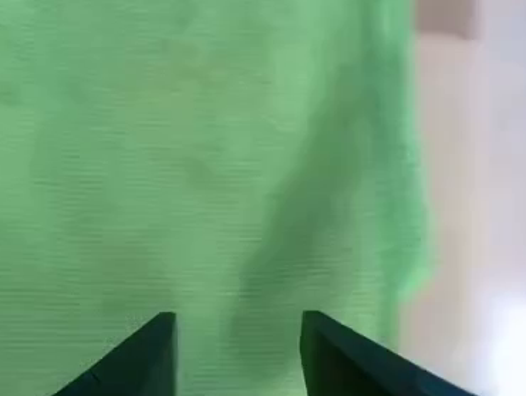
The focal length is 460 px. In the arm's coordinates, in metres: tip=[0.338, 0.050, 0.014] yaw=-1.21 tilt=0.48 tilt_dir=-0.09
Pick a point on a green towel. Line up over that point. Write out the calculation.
Green towel: at (131, 155)
Where the gripper would land: (222, 325)
Gap right in the picture ≈ -0.024 m
Gap up in the picture ≈ 0.047 m
Picture right, in the arm's axes = (cos(yaw), sin(yaw)) = (cos(-1.21), sin(-1.21)) = (0.353, -0.936)
Picture up, in the arm's axes = (-sin(yaw), cos(yaw)) = (0.936, 0.353)
Move = gap right × picture right + gap up × picture up = -0.024 × (0.353, -0.936) + 0.047 × (0.936, 0.353) = (0.036, 0.039) m
Goal = tip + move = (0.338, 0.050) + (0.036, 0.039) = (0.374, 0.089) m
Distance to move = √(0.036² + 0.039²) = 0.053 m
Lined up before the move (within 0.02 m)? 0.053 ≥ 0.02, so no
